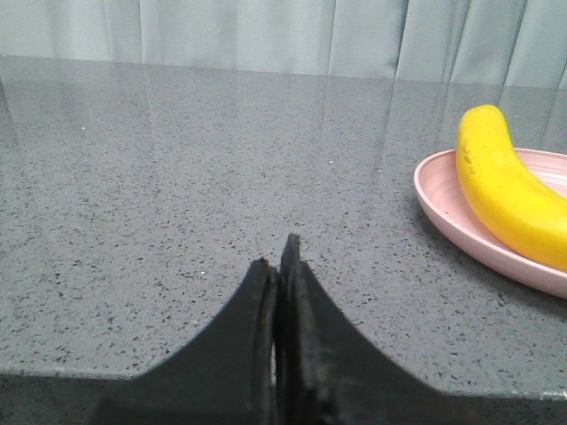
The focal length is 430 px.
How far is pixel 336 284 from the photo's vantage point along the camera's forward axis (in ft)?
0.78

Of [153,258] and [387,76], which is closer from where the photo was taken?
[153,258]

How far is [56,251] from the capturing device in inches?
9.84

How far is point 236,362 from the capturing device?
6.8cm

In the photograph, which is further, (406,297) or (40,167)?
(40,167)

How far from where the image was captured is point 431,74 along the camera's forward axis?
2.448ft

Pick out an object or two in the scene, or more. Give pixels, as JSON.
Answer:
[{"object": "plate", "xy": [443, 207]}]

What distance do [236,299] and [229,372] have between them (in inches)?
1.18

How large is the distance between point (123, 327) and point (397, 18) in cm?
66.2

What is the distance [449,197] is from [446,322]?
5.44 inches

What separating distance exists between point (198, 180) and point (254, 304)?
262mm

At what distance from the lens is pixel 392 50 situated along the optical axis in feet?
2.39

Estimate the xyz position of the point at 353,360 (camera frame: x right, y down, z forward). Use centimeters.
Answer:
(1.1, 2.7, 7.1)

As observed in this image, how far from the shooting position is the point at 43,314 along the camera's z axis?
0.21m

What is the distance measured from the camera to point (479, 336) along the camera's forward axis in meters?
0.21

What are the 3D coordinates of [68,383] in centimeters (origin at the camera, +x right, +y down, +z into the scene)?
(-8.7, 7.7, 17.7)

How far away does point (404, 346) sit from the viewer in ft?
0.65
